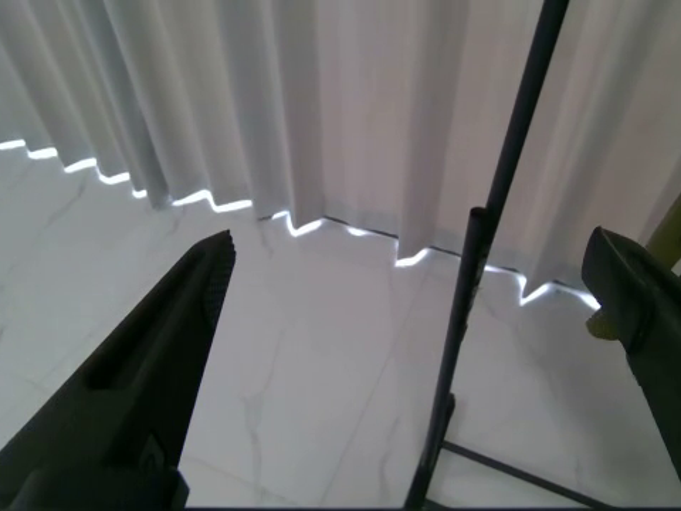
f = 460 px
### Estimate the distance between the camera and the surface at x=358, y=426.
113 cm

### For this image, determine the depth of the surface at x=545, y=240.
127 cm

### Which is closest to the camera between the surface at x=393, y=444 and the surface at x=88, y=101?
the surface at x=393, y=444

